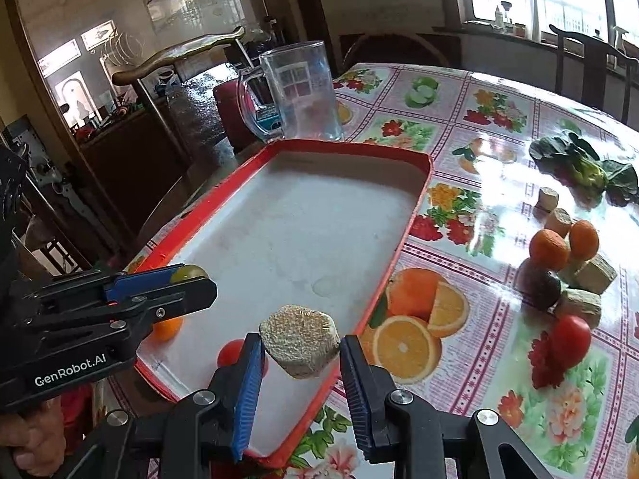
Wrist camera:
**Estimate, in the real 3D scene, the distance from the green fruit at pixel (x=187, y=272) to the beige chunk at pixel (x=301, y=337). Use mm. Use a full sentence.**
The green fruit at pixel (x=187, y=272) and the beige chunk at pixel (x=301, y=337) are 87 millimeters apart.

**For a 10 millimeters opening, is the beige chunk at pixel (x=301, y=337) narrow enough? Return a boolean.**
False

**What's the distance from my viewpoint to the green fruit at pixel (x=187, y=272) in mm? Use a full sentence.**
Looking through the camera, the green fruit at pixel (x=187, y=272) is about 167 millimeters away.

